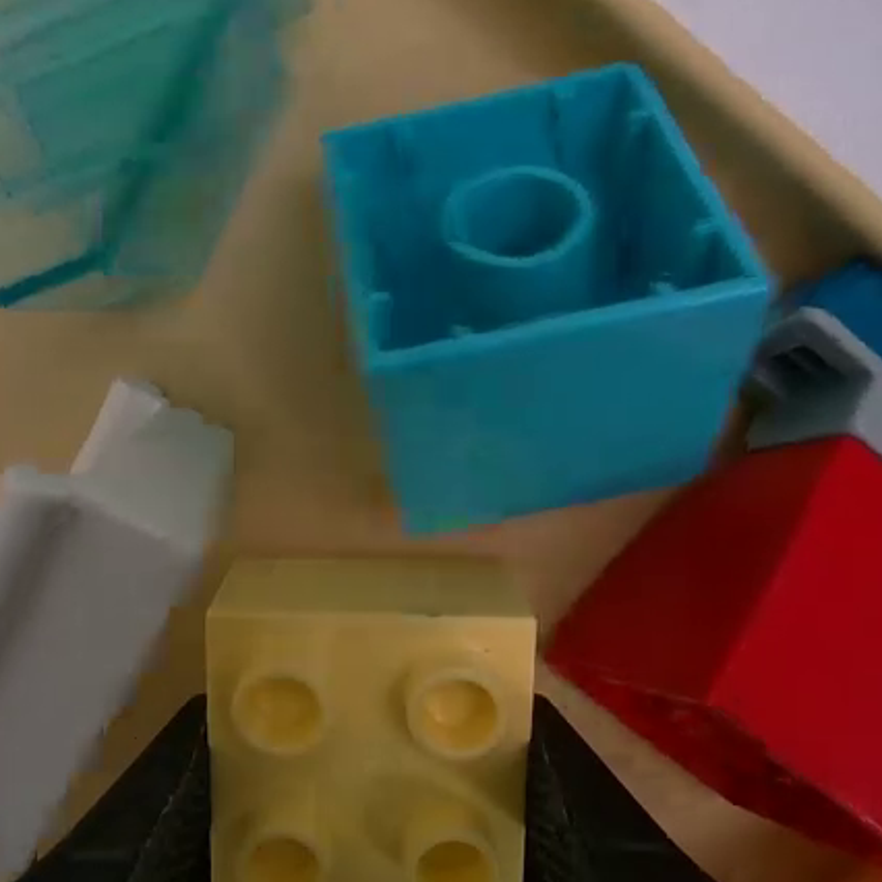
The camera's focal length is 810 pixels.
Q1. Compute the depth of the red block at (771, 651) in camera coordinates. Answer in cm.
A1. 7 cm.

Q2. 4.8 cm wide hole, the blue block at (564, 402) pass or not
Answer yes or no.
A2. Yes.

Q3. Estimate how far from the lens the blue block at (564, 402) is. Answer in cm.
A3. 7 cm.

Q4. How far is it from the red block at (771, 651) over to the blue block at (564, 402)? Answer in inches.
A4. 1 in.

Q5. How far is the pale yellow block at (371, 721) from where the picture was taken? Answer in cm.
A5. 8 cm.

